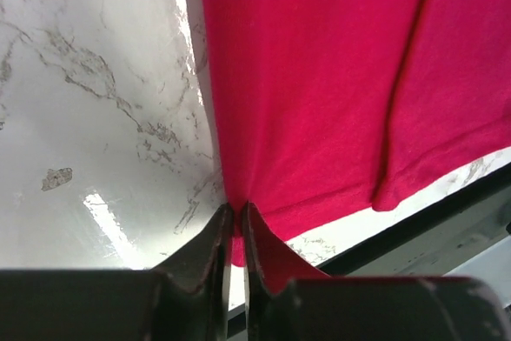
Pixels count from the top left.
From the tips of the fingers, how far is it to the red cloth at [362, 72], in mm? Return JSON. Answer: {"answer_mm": 79}
